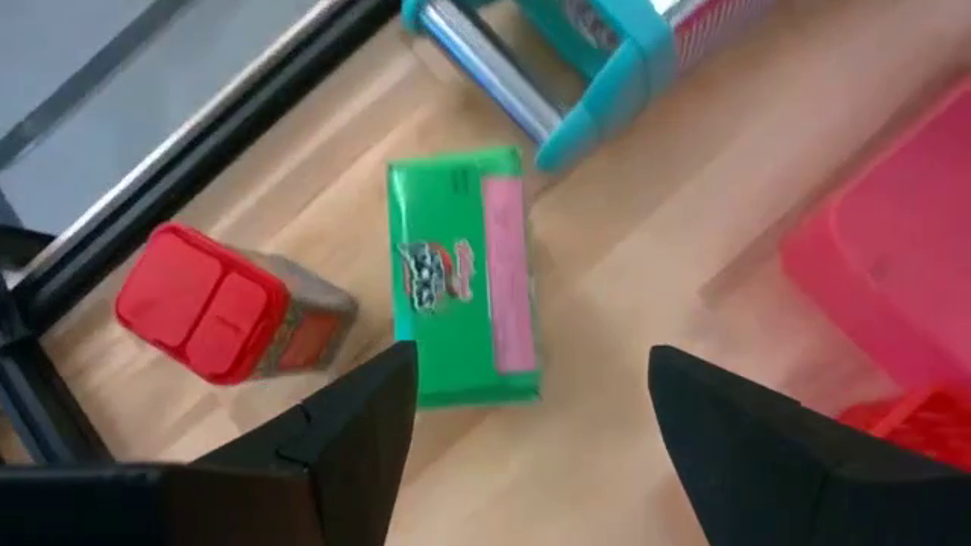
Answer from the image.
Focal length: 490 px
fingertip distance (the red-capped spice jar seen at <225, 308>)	138 millimetres
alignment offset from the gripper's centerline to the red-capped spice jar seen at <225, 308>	113 millimetres left, 21 millimetres down
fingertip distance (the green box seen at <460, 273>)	38 millimetres
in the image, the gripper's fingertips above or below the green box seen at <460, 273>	below
